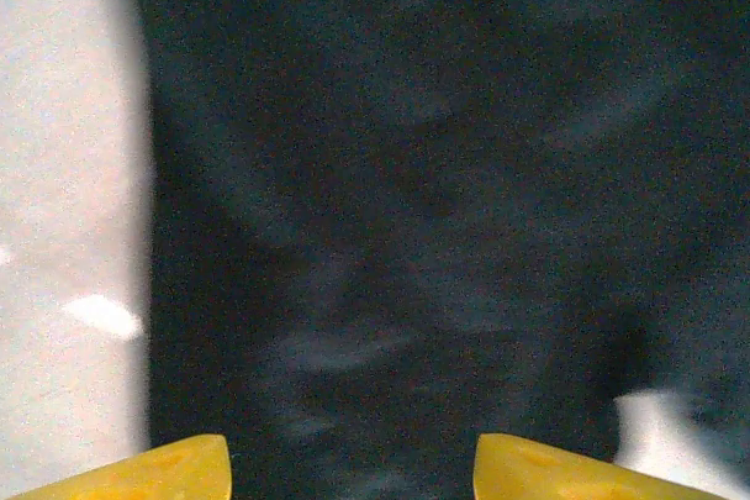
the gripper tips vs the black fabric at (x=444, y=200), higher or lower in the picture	lower
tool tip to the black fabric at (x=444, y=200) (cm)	8
